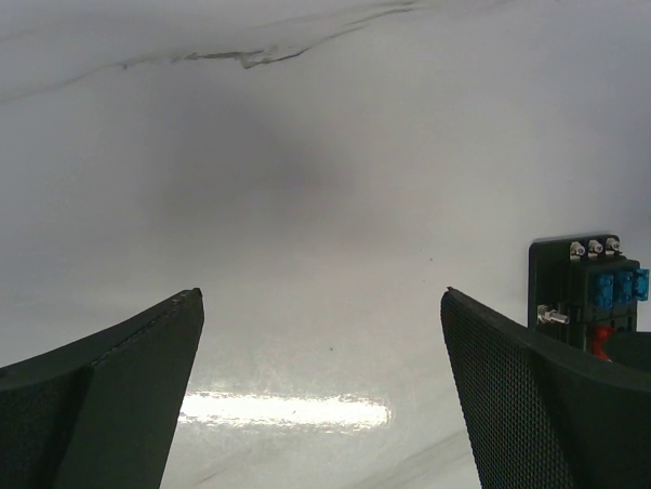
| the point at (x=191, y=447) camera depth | 8 in |
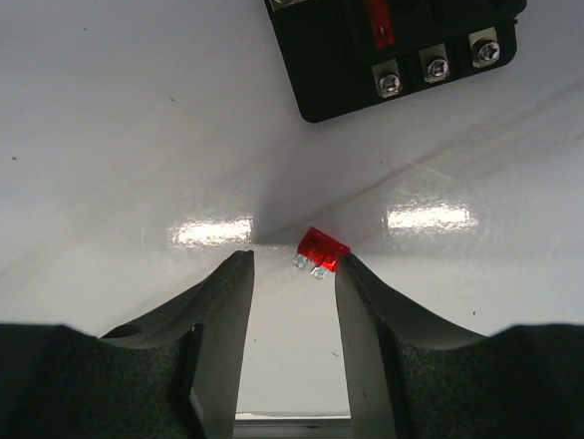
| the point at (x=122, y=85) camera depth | 5 in |
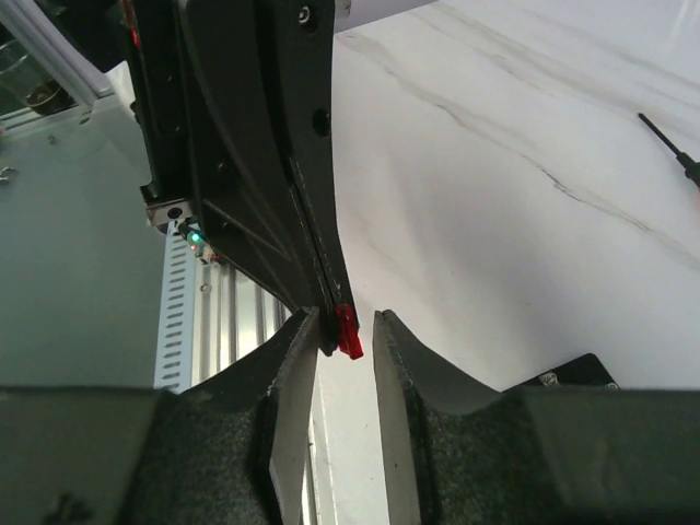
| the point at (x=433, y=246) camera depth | 17 in |
